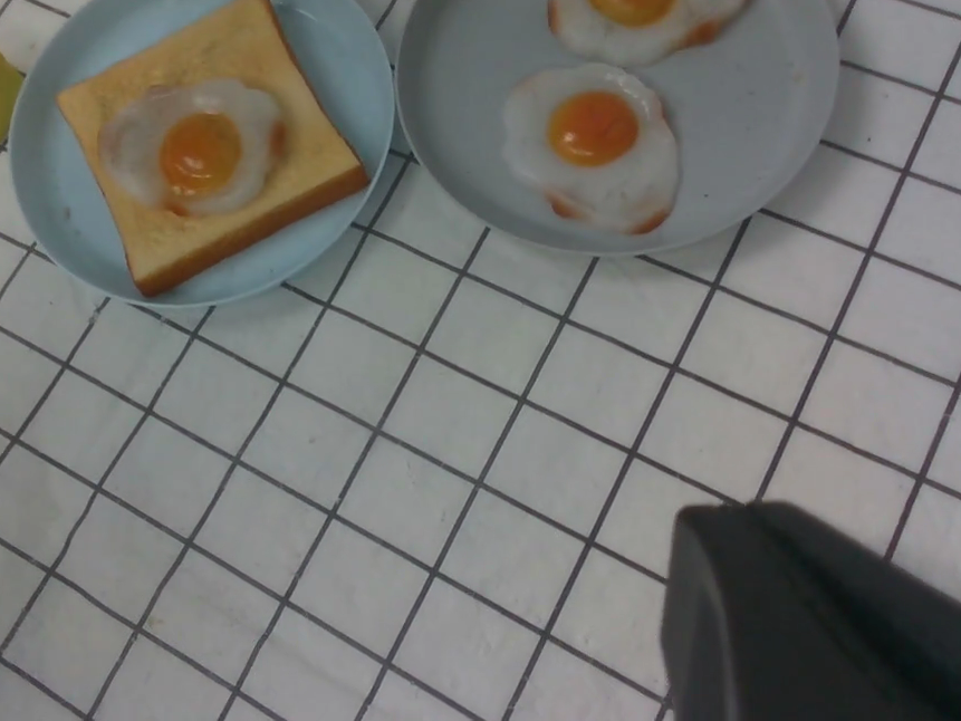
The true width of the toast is 4 in.
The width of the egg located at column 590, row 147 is 3 in.
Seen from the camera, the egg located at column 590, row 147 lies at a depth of 17 in.
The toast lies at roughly 19 in from the camera.
